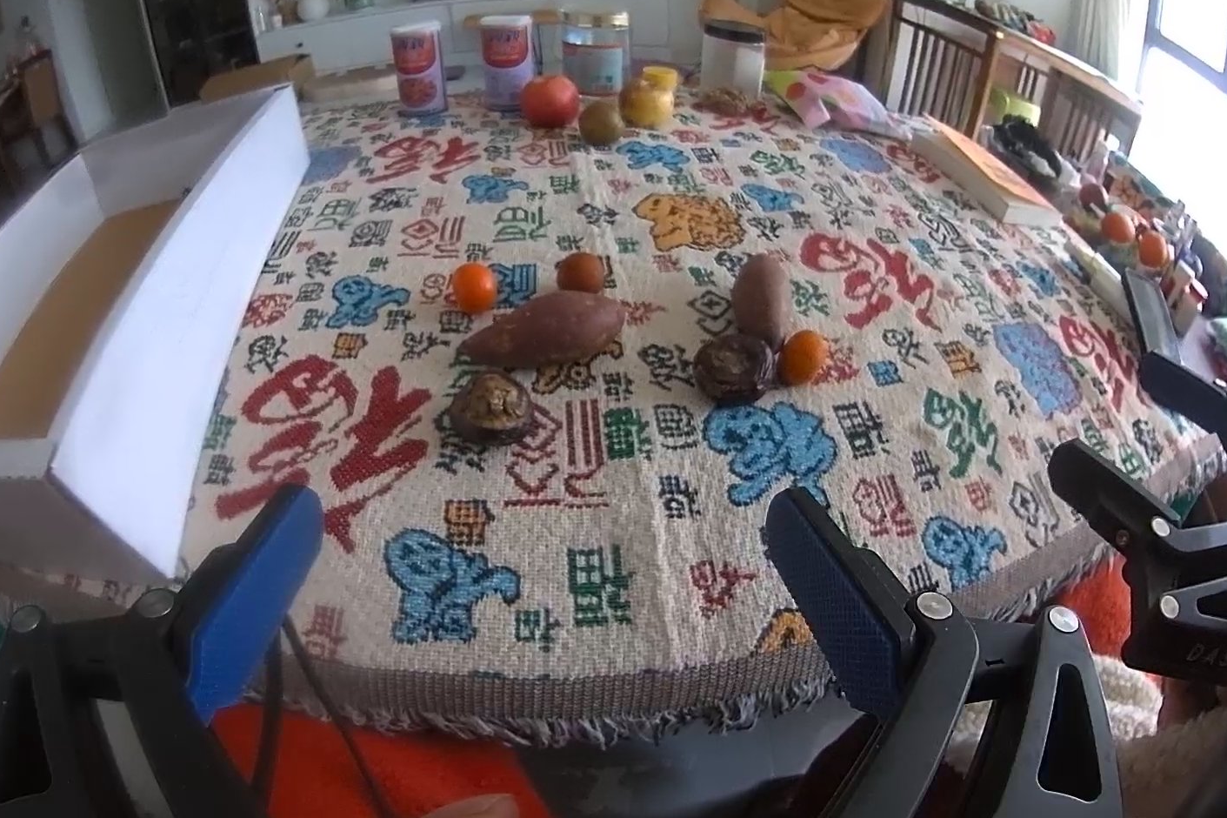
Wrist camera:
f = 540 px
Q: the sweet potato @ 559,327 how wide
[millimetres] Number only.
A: 38
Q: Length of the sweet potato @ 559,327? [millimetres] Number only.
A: 91
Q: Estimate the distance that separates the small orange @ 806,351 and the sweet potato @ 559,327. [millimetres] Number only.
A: 140
